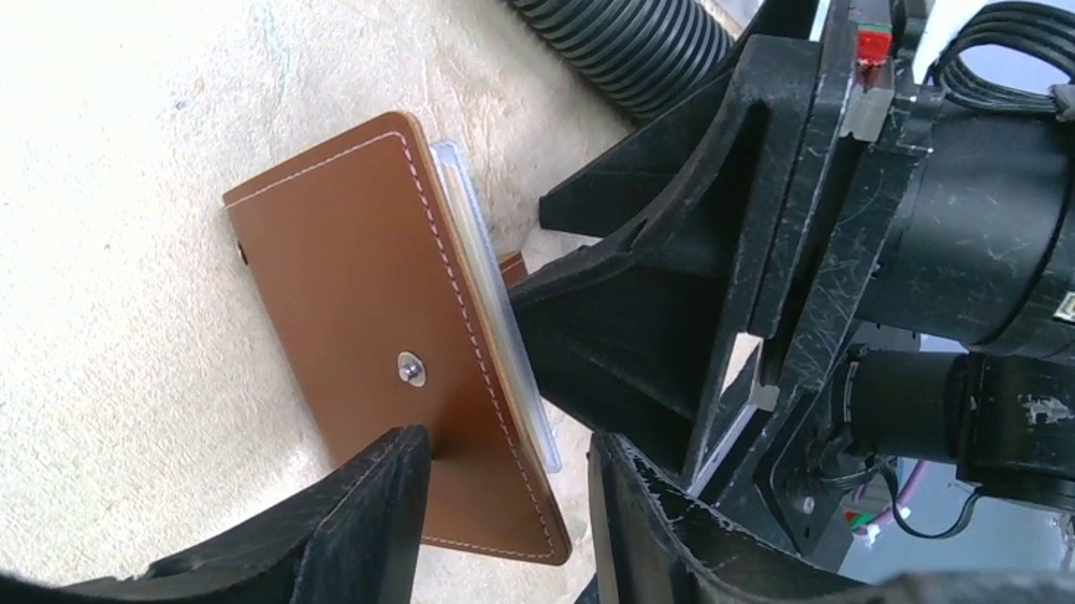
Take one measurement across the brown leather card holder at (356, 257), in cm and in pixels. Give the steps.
True size ≈ 10.2 cm
Edge pixels: (312, 149), (487, 553)
Size in the image = sqrt((487 - 312)^2 + (553 - 149)^2) = 440 px
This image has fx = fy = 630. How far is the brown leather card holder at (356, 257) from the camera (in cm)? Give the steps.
Distance from the camera = focal length * true size / size in the image = 630 * 10.2 / 440 = 14.6 cm
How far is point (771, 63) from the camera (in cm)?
10.3
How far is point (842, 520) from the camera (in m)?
0.39
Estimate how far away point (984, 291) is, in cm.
13.6
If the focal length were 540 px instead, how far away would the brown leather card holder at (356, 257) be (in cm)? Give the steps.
Distance from the camera = focal length * true size / size in the image = 540 * 10.2 / 440 = 12.5 cm
